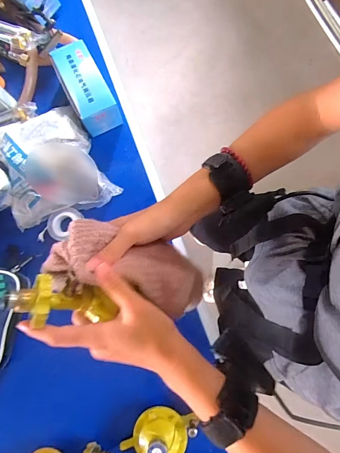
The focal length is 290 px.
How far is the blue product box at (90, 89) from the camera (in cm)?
63.1
